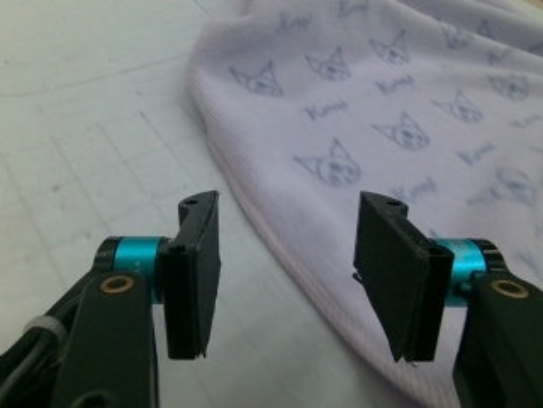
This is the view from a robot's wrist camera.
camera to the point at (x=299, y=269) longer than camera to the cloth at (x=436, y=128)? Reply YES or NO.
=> NO
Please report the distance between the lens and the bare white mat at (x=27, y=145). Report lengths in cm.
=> 14.3
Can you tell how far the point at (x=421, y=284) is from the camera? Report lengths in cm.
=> 7.1
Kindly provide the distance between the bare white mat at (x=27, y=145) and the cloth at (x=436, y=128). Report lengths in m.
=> 0.199
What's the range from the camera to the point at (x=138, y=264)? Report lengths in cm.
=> 7.6
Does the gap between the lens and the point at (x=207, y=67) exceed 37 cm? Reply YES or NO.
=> NO
